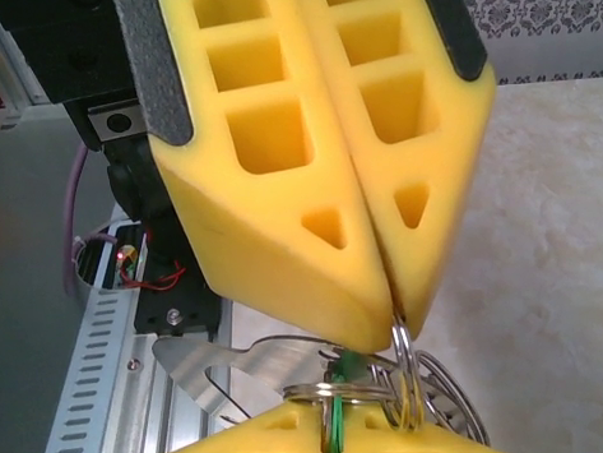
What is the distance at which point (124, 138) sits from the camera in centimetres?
13.7

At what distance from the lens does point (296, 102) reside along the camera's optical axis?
7.0cm

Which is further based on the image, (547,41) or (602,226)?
(547,41)

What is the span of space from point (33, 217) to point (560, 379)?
20.58 inches

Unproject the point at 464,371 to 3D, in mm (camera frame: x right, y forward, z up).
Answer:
(127, 381, -113)

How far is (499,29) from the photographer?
27.10 inches

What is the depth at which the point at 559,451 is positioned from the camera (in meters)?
0.333

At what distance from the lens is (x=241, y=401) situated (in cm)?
37.8

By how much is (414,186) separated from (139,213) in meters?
0.360

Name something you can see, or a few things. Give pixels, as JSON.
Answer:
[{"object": "small silvery split ring", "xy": [337, 393]}, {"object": "keyring", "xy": [407, 361]}]

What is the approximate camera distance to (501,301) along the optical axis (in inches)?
16.64

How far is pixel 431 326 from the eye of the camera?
41.2 centimetres

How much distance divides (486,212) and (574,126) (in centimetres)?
20.5

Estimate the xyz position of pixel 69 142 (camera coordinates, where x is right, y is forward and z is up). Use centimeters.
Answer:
(-28.4, 63.2, 10.3)

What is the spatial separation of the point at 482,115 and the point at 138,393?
0.382 m

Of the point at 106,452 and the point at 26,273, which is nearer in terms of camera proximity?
the point at 106,452

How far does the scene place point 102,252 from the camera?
50.0 centimetres

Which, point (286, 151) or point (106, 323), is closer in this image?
point (286, 151)
